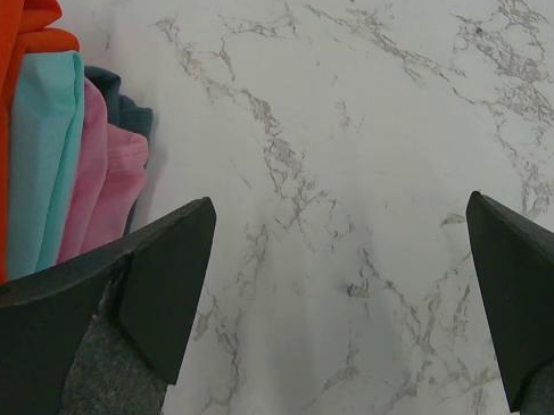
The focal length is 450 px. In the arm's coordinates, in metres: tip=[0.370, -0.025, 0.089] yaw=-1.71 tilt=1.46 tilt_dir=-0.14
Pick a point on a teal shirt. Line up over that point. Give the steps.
Teal shirt: pixel (48, 106)
Spot straight below the gripper: (340, 279)
Gap right in the image ≈ -0.117 m
Gap up in the image ≈ 0.046 m
Image right, in the arm's axes = (cos(yaw), sin(yaw)) = (cos(-1.71), sin(-1.71)) = (-0.139, -0.990)
Image up, in the arm's axes = (-sin(yaw), cos(yaw)) = (0.990, -0.139)
Move = gap right × image right + gap up × image up = -0.117 × (-0.139, -0.990) + 0.046 × (0.990, -0.139) = (0.062, 0.109) m
New position = tip + move = (0.370, -0.025) + (0.062, 0.109) = (0.432, 0.084) m
Distance to move = √(0.062² + 0.109²) = 0.125 m
Lined up before moving (within 0.02 m)? 0.125 ≥ 0.02, so no
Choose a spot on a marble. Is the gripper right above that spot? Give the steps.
Marble: pixel (356, 54)
Spot straight below the gripper: (340, 279)
Gap right in the image ≈ 0.010 m
Gap up in the image ≈ 0.143 m
Image right, in the arm's axes = (cos(yaw), sin(yaw)) = (cos(-1.71), sin(-1.71)) = (-0.139, -0.990)
Image up, in the arm's axes = (-sin(yaw), cos(yaw)) = (0.990, -0.139)
Move = gap right × image right + gap up × image up = 0.010 × (-0.139, -0.990) + 0.143 × (0.990, -0.139) = (0.140, -0.030) m
New position = tip + move = (0.370, -0.025) + (0.140, -0.030) = (0.510, -0.055) m
Distance to move = √(0.140² + (-0.030)²) = 0.143 m
Lined up (within 0.02 m)? 0.143 ≥ 0.02, so no
